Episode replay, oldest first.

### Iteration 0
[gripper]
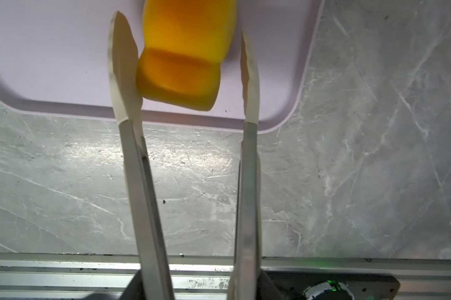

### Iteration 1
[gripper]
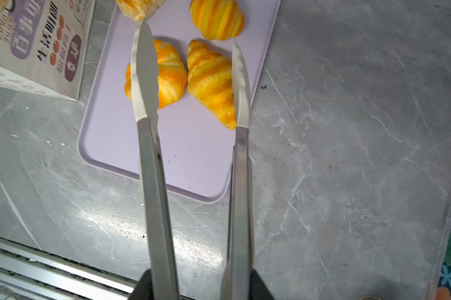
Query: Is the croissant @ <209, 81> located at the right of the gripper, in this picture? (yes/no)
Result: Yes
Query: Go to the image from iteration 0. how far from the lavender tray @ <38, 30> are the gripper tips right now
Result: Looks like 20.9 cm.
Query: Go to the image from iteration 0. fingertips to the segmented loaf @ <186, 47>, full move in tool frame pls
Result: 0.5 cm to the left, 8.1 cm up and 6.9 cm forward to get there.
